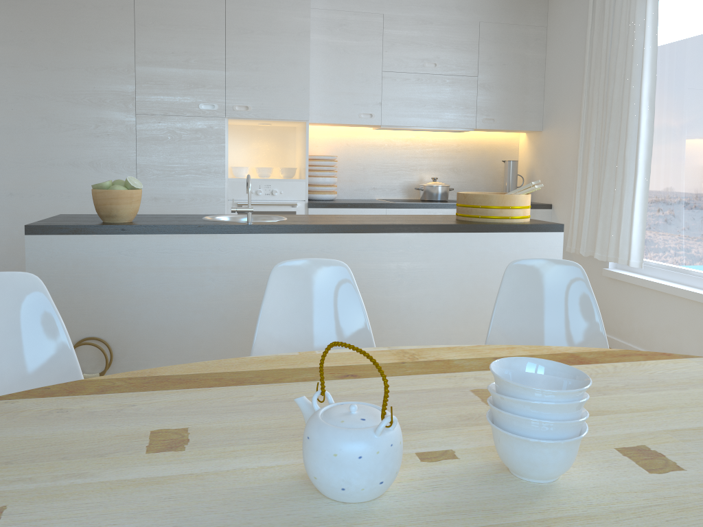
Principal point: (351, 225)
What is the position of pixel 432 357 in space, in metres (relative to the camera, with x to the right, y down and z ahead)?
(0.20, 0.33, 1.52)

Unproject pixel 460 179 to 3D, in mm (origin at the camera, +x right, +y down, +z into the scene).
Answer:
(961, -404, 5369)

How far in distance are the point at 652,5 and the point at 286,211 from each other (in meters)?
2.75

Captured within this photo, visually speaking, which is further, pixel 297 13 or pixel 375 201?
pixel 375 201

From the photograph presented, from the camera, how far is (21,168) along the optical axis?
4.03 meters

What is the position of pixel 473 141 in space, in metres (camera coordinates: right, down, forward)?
(1.08, -0.74, 5.36)

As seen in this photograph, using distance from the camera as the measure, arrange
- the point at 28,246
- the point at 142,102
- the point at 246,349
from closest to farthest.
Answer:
the point at 28,246 < the point at 246,349 < the point at 142,102

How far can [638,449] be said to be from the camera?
3.38 ft

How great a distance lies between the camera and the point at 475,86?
16.1ft

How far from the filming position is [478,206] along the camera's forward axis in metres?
3.01

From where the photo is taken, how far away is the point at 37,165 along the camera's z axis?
4.05 metres

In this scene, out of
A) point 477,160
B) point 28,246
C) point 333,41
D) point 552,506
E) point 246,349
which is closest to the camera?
point 552,506

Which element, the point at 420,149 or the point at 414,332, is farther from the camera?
the point at 420,149

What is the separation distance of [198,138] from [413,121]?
1.68 metres

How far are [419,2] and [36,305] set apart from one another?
3897 mm

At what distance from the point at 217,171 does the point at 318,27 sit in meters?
1.34

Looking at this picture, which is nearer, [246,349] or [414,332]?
[246,349]

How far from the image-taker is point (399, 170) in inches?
206

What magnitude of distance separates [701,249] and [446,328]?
177 centimetres

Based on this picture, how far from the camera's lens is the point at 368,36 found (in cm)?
467

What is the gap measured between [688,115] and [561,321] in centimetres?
228

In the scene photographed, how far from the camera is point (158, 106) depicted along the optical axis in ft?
13.7

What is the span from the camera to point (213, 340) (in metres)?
2.63
